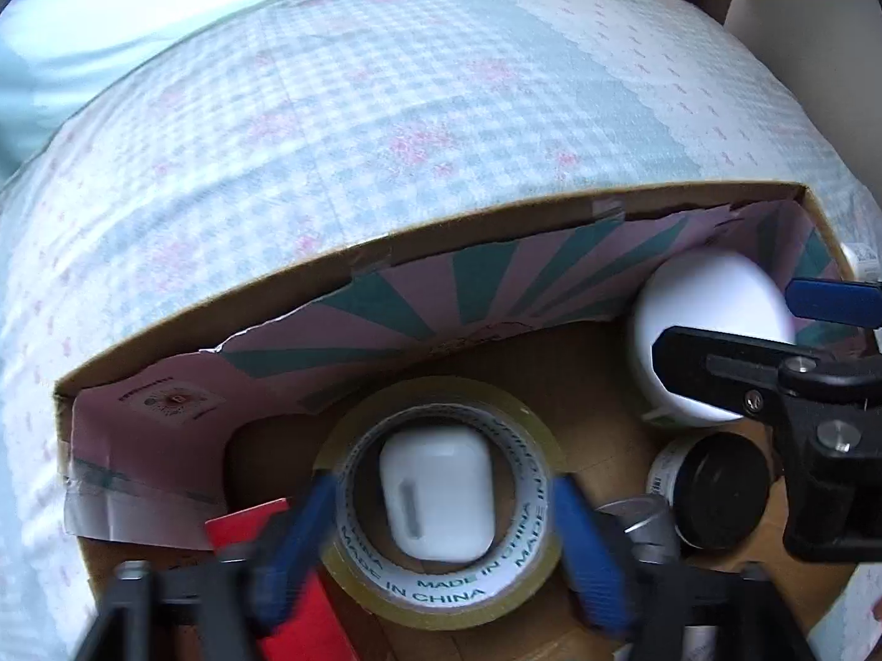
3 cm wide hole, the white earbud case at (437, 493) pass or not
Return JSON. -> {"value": false}
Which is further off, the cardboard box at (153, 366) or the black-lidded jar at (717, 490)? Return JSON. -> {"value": "black-lidded jar"}
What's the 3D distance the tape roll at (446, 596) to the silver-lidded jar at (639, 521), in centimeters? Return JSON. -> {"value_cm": 7.8}
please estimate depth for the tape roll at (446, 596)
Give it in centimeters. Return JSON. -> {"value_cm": 12.9}
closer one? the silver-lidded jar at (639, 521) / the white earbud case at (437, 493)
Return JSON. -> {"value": "silver-lidded jar"}
